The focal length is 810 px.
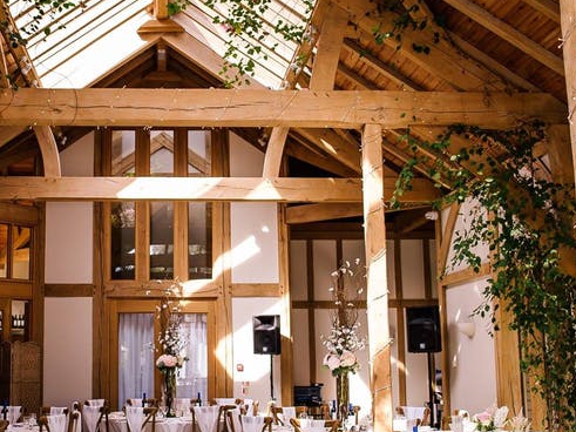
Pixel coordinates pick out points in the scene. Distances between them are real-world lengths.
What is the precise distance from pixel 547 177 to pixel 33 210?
8.14 m

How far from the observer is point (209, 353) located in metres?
13.2

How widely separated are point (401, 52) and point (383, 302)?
2.81 meters

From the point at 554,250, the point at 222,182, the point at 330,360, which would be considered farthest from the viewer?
the point at 222,182

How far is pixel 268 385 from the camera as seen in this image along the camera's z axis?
43.4 feet

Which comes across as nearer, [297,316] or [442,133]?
[442,133]

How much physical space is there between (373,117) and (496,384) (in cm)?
435

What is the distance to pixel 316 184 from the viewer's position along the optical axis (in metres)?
11.2

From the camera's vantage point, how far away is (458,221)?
12.3 meters

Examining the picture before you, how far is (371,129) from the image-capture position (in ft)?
25.5

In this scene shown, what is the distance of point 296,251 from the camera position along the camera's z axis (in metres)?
14.9

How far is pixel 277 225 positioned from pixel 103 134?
10.7ft

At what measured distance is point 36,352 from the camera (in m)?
12.3

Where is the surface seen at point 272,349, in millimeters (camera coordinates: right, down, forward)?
(-240, 2025, 12344)

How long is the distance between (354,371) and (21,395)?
5.44 metres

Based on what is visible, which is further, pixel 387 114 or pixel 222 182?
pixel 222 182

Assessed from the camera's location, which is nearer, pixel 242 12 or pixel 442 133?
pixel 442 133

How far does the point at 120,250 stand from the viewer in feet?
43.8

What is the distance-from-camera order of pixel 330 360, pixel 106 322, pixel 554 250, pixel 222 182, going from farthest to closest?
pixel 106 322
pixel 222 182
pixel 330 360
pixel 554 250

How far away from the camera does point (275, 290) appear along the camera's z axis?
13494 mm

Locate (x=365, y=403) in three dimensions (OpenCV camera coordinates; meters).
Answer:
(1.29, 3.16, 13.85)

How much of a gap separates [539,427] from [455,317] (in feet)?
11.8

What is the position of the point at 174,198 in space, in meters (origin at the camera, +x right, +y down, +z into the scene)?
(-1.42, -0.21, 10.05)
